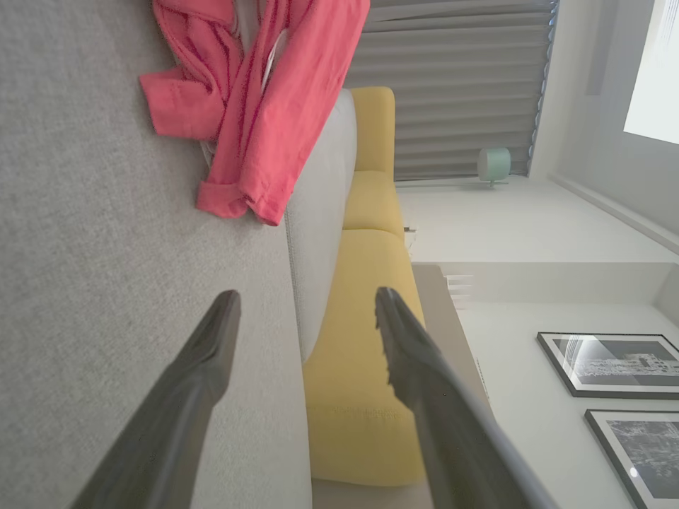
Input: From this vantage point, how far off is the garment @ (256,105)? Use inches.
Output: approximately 7.4 in
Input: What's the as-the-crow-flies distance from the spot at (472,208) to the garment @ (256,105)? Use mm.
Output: approximately 2955 mm
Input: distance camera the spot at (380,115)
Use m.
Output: approximately 2.819 m
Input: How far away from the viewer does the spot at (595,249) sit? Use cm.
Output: approximately 219.3 cm
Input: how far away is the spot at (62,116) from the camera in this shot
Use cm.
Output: approximately 12.1 cm
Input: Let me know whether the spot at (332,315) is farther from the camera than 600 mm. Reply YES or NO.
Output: YES
